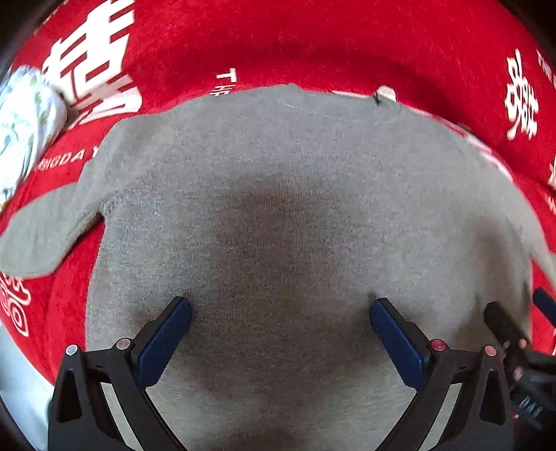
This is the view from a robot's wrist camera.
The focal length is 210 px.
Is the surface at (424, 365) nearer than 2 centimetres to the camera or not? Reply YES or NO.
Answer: NO
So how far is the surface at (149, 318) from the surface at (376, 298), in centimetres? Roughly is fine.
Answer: Somewhere around 14 centimetres.
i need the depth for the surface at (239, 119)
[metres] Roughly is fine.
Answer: 0.19 metres or so.
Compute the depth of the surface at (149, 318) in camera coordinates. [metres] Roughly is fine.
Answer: I'd estimate 0.11 metres.
